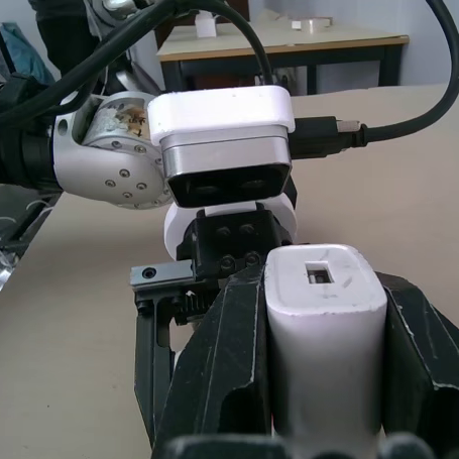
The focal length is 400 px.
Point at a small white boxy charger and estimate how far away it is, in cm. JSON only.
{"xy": [326, 317], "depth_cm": 6.8}
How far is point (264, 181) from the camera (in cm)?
14.0
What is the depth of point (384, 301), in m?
0.07
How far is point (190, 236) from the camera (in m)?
0.19
